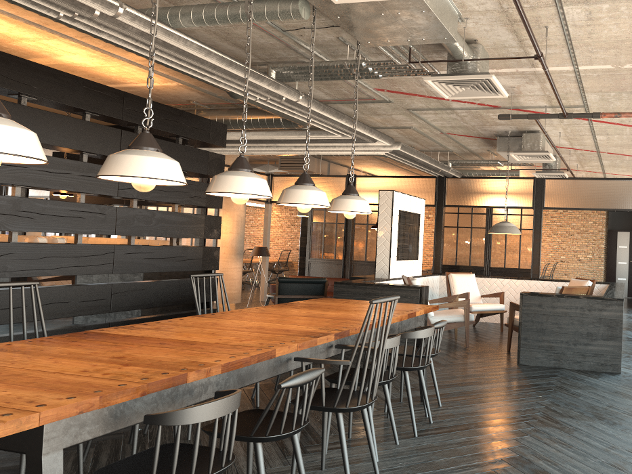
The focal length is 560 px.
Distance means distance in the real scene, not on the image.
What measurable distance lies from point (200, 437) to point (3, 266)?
2.53 metres

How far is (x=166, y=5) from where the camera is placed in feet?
16.1

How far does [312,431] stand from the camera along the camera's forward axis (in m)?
4.08

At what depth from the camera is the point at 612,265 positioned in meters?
15.6

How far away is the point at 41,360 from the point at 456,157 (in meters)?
9.18

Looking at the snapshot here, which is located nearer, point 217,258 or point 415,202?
point 217,258

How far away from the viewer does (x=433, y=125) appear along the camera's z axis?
8156 millimetres

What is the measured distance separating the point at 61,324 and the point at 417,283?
3.73 m

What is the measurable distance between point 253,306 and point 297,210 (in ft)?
22.2

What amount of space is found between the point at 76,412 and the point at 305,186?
226 cm

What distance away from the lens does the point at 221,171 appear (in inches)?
304

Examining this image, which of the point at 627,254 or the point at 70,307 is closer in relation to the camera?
the point at 70,307

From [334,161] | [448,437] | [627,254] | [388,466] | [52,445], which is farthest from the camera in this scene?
[627,254]

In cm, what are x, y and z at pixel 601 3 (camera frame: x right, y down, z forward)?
(195, -167, 360)

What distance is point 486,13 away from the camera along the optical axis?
4.10 m

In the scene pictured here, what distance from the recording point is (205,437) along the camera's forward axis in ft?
13.4

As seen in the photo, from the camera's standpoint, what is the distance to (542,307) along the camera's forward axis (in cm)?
598

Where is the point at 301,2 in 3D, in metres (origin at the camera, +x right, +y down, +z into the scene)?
(-0.09, -1.59, 4.01)

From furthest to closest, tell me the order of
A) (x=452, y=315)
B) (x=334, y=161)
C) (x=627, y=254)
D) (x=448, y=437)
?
1. (x=627, y=254)
2. (x=334, y=161)
3. (x=452, y=315)
4. (x=448, y=437)

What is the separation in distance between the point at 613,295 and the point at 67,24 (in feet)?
18.6

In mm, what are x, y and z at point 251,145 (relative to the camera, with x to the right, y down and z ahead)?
(-892, -1358, 8979)

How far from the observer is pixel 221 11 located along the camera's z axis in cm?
430
